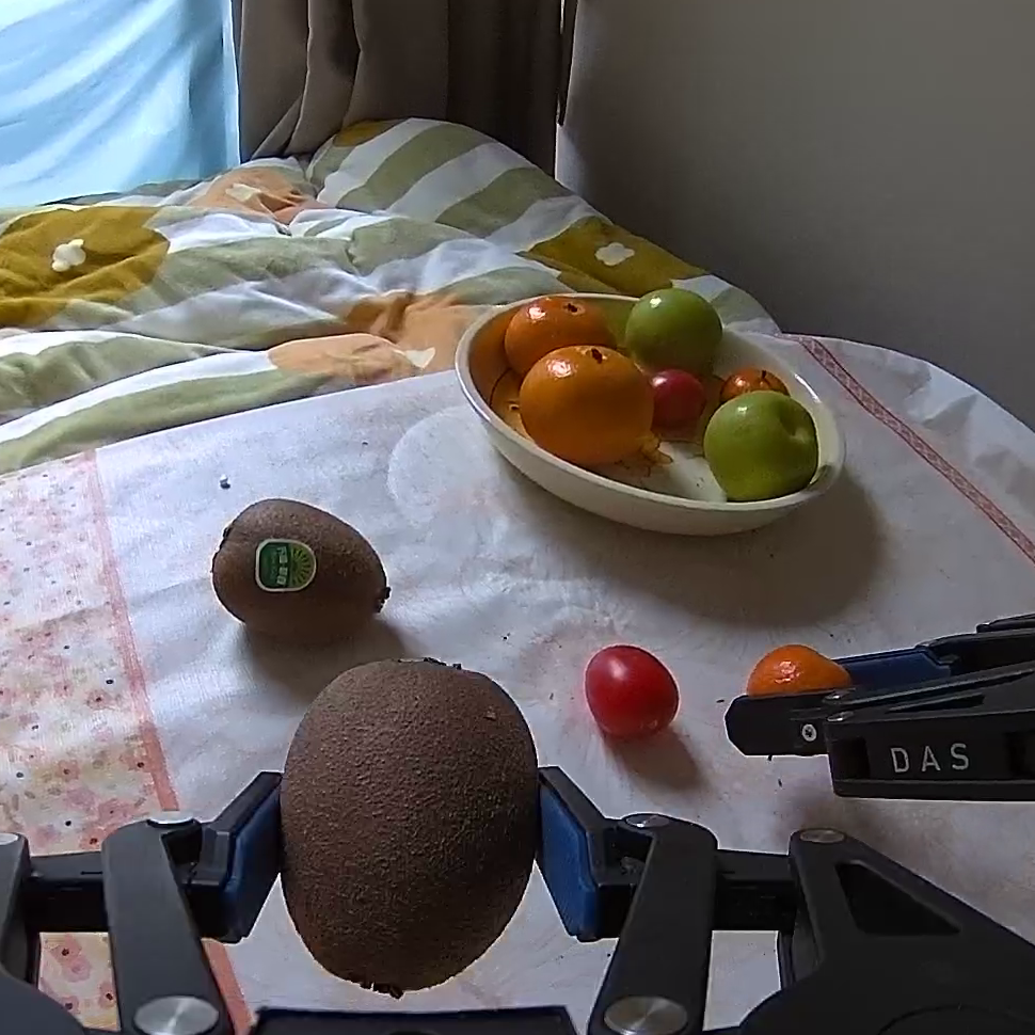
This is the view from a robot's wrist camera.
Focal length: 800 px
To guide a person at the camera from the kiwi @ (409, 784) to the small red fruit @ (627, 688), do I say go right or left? right
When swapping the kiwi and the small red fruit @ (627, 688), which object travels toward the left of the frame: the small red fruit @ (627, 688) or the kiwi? the small red fruit
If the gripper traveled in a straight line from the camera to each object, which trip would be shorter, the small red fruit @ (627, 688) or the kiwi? the kiwi
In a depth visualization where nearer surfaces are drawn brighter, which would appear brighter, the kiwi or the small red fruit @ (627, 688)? the kiwi
